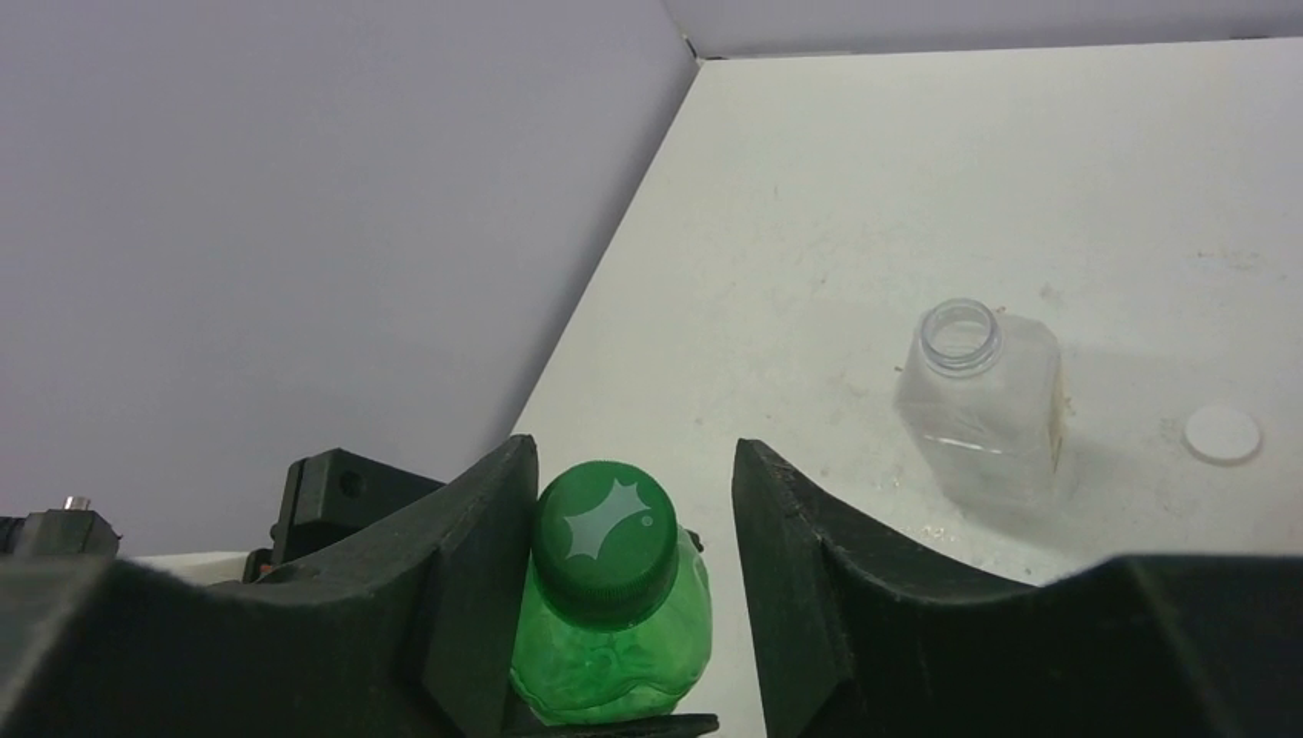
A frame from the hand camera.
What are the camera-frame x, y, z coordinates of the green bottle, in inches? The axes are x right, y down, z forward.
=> (-0.2, 2.8, 6.5)
